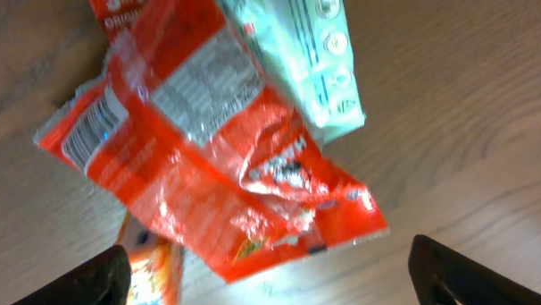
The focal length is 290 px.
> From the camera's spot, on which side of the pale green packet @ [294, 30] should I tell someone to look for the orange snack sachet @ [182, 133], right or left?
left
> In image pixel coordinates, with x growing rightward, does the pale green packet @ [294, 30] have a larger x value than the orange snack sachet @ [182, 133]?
yes
